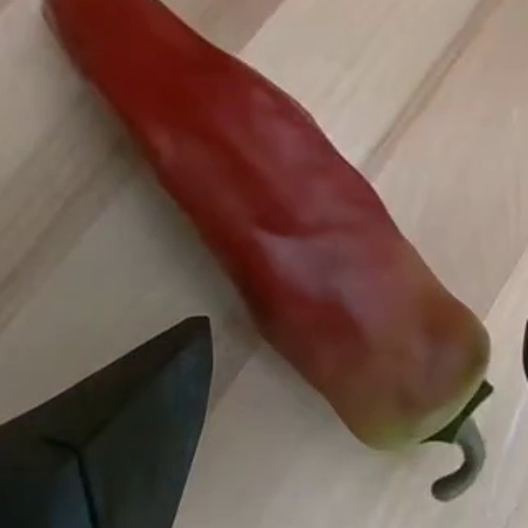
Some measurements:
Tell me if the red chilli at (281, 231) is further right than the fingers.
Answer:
No
